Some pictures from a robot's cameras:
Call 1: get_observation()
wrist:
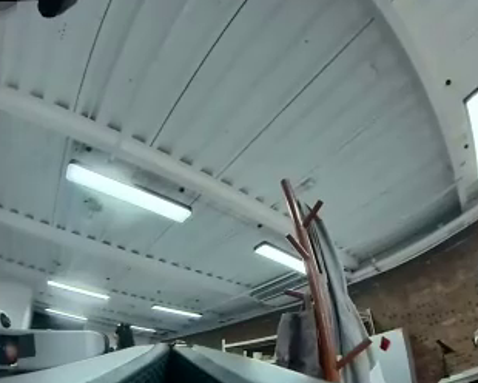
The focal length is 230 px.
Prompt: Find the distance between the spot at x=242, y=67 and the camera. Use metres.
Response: about 1.61 metres

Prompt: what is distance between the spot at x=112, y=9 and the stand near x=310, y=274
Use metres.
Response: about 1.77 metres

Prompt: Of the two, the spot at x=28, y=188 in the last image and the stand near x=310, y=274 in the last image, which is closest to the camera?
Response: the stand near x=310, y=274 in the last image

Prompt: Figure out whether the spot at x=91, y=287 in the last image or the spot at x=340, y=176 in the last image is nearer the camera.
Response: the spot at x=340, y=176 in the last image

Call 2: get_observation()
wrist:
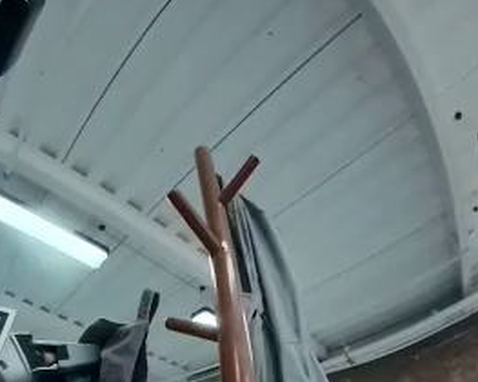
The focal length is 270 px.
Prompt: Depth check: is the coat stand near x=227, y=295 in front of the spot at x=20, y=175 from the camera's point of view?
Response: yes

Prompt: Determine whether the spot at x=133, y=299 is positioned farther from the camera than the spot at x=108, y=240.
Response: yes

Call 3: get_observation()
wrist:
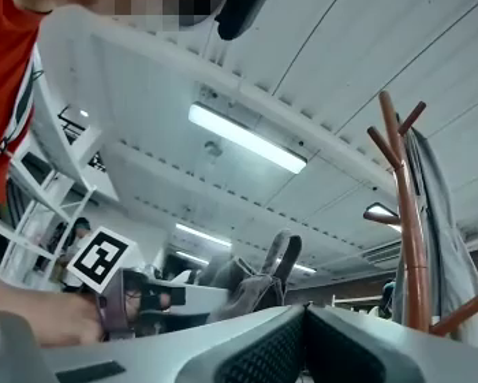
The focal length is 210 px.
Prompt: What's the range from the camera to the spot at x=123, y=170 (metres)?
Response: about 4.14 metres

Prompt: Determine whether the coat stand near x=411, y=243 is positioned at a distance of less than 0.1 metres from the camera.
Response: no

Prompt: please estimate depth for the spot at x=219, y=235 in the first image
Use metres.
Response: about 3.08 metres

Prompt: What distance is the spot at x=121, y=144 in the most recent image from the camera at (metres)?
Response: about 3.45 metres

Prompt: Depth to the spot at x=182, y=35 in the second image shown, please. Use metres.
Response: about 1.46 metres

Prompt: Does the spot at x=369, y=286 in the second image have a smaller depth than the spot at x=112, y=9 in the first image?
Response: no

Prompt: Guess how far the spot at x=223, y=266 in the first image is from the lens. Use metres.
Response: about 3.76 metres

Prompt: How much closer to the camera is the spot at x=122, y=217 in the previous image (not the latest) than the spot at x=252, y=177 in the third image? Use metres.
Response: 1.12 metres

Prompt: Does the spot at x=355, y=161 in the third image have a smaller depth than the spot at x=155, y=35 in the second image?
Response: no

